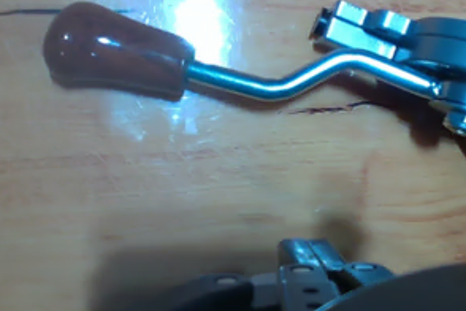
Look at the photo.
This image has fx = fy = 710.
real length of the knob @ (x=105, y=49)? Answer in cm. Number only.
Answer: 7.2
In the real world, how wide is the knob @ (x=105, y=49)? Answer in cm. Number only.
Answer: 3.6
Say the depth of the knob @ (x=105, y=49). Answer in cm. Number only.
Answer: 35.7
